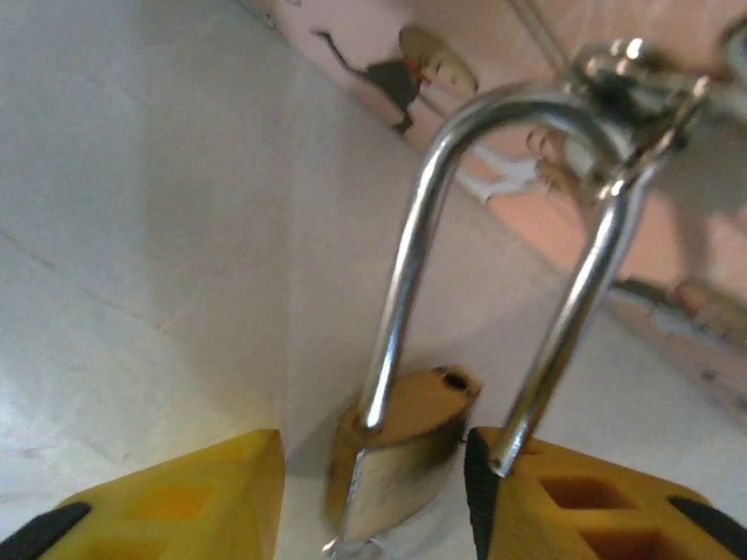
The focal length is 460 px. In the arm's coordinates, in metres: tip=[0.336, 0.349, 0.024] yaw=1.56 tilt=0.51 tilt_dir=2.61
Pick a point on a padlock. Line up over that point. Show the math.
Padlock: at (402, 449)
Going straight down, the gripper lands at: (375, 454)
Offset right in the picture ≈ -0.001 m
Offset up in the picture ≈ 0.008 m
Picture right, in the arm's axes = (cos(yaw), sin(yaw)) = (cos(1.56), sin(1.56)) = (0.011, 1.000)
Picture up, in the arm's axes = (-sin(yaw), cos(yaw)) = (-1.000, 0.011)
Move = offset right * picture right + offset up * picture up = -0.001 * (0.011, 1.000) + 0.008 * (-1.000, 0.011) = (-0.008, -0.001) m
Target = tip + move = (0.336, 0.349) + (-0.008, -0.001) = (0.328, 0.348) m
Length of the move = sqrt((-0.008)^2 + (-0.001)^2) = 0.008 m
Already lined up (within 0.02 m)? 0.008 < 0.02, so yes
